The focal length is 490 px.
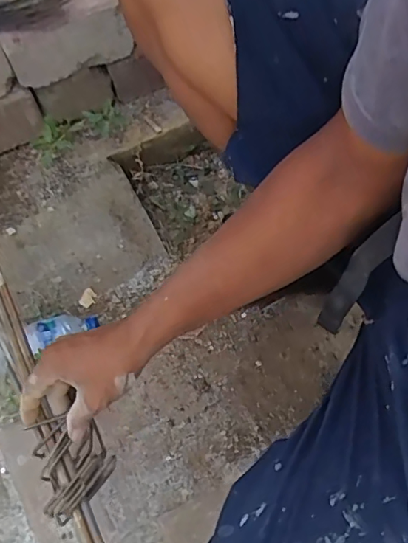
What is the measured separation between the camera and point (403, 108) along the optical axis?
0.313 meters

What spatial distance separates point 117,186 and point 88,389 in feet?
1.313

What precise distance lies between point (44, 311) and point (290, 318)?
366 mm

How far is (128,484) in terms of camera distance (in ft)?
2.066

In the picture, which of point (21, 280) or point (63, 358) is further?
point (21, 280)

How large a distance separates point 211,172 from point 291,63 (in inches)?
16.90

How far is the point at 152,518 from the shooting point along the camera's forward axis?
1.985 ft

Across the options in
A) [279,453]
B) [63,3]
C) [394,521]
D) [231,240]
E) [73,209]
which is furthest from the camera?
[73,209]

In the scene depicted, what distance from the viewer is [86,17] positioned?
0.700 m

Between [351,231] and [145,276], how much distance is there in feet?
1.384

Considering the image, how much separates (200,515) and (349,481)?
338mm

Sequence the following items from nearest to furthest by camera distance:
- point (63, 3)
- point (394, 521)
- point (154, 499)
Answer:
point (394, 521) → point (154, 499) → point (63, 3)

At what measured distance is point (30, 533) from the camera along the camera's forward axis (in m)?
0.610

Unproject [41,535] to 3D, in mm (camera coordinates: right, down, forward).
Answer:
(-210, 343, 605)

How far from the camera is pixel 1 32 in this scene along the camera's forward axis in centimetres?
68.1

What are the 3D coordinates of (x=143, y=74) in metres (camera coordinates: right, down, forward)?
(-0.089, -0.293, 0.804)

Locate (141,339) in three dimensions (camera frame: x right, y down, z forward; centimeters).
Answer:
(-5.4, 6.2, 43.2)

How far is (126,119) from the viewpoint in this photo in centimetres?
81.8

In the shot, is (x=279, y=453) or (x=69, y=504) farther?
(x=69, y=504)

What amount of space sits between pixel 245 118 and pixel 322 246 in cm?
12.8

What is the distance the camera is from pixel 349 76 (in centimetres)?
35.2

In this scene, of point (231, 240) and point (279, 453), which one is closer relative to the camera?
point (279, 453)

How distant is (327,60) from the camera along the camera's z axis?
42.5 centimetres
